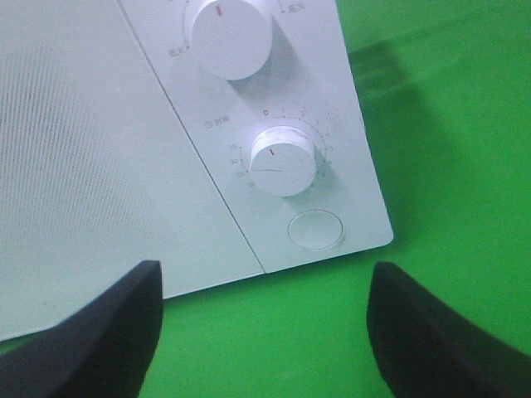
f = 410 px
Input: In a depth visualization where nearer surfaces are drawn brighter, which would appear darker, the top knob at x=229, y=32 or the round button at x=316, y=230?
Output: the round button
Input: If the two objects switched spots, which would shift right in the camera's view, the top knob or the round button at x=316, y=230?
Output: the top knob
Input: For someone standing behind the camera and facing the same way, is the round button at x=316, y=230 to their right or left of the top knob?
Output: right
Input: If a torch held at the camera lights two identical objects, which ends up lit more weakly, the round button at x=316, y=230 or the top knob?
Output: the round button
Input: Suppose the wrist-camera picture is spun 180 degrees. Of the round button at x=316, y=230 or the top knob, which ends up closer to the image's top?
Output: the round button
